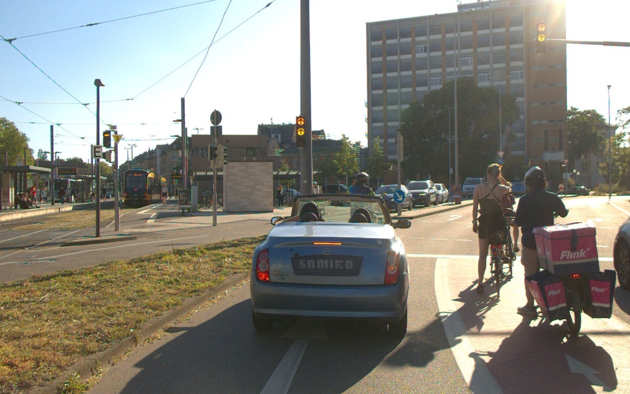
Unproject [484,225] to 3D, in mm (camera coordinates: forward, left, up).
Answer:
(8631, -2469, -390)

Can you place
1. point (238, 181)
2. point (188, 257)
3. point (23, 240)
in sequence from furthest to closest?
point (238, 181) → point (23, 240) → point (188, 257)

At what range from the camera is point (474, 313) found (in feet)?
24.1

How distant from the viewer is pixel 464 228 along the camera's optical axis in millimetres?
20856

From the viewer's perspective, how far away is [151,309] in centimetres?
676

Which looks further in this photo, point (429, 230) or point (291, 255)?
point (429, 230)

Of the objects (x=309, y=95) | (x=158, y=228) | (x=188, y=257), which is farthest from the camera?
(x=158, y=228)

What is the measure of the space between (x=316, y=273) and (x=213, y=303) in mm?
2348

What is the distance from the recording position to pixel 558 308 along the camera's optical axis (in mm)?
6024

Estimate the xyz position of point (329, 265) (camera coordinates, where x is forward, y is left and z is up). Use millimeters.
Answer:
(5902, -147, -643)

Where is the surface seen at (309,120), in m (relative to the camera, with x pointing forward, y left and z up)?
(16.43, 0.15, 2.04)

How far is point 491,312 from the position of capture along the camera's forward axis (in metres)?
7.24

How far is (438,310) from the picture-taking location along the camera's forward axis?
24.6 feet

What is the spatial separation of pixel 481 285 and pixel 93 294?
5403 mm

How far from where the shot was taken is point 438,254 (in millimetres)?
13369

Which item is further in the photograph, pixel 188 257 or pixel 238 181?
pixel 238 181

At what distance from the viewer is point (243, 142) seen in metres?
72.2

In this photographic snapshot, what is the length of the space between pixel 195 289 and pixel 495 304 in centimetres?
396

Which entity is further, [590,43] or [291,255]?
[590,43]

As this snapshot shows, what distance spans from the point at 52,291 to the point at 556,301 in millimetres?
6289

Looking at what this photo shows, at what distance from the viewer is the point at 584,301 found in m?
6.09

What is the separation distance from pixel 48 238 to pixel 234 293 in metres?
13.9

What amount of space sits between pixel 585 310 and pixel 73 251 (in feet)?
41.0
